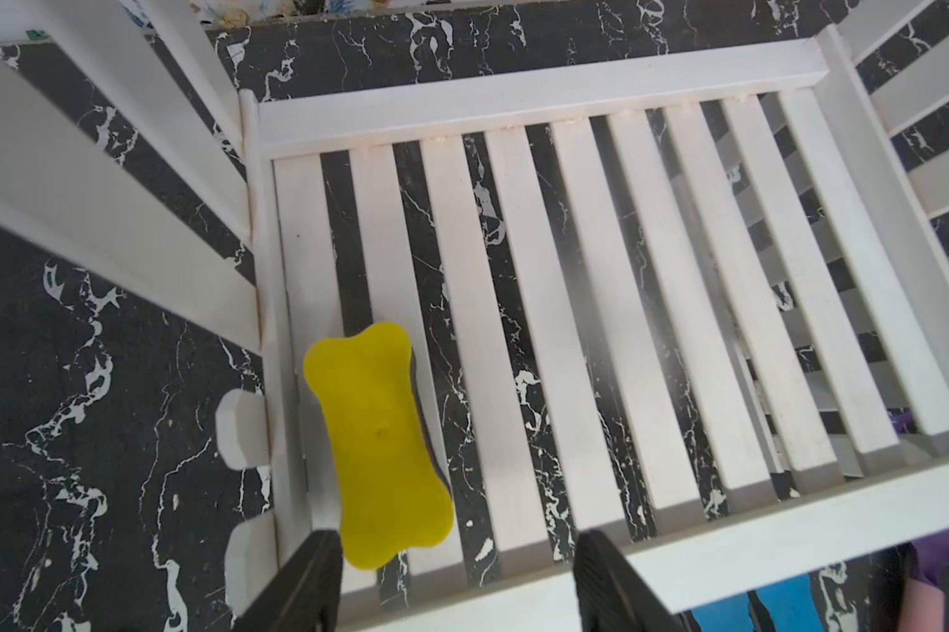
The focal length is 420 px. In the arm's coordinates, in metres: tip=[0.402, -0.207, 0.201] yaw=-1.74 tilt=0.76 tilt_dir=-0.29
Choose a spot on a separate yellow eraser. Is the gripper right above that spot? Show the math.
Separate yellow eraser: at (397, 505)
Spot straight below the gripper: (449, 523)
Error right in the image ≈ -0.016 m
Error up in the image ≈ 0.005 m
Image right, in the arm's axes = (cos(yaw), sin(yaw)) = (cos(-1.74), sin(-1.74)) = (-0.168, -0.986)
Image up, in the arm's axes = (-sin(yaw), cos(yaw)) = (0.986, -0.168)
Move = error right * image right + error up * image up = -0.016 * (-0.168, -0.986) + 0.005 * (0.986, -0.168) = (0.008, 0.015) m
Target = tip + move = (0.402, -0.207) + (0.008, 0.015) = (0.410, -0.192) m
Distance to move = sqrt(0.008^2 + 0.015^2) = 0.017 m
Lined up (within 0.02 m)? 0.017 < 0.02, so yes
